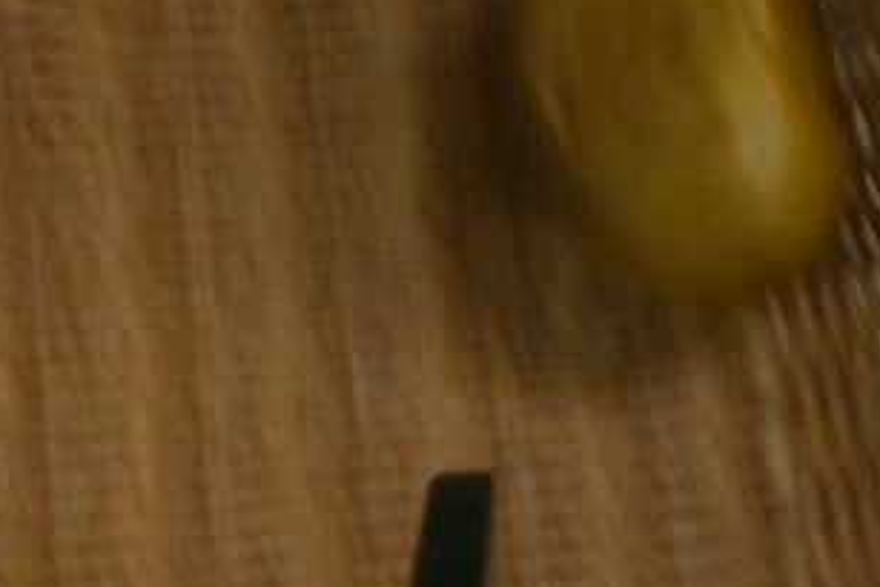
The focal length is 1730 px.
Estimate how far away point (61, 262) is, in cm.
36.0
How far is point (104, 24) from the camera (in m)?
0.373
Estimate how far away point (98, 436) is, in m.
0.350
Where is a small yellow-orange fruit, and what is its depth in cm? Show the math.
Pixel: (683, 58)
Opposite edges: (531, 100), (814, 18)
Span in the image = √((814 - 531)² + (100 - 18)²) = 295 px
Physical span ≈ 5.2 cm
Depth = focal length · physical span / span in the image = 1730 · 5.2 / 295 = 30.5 cm
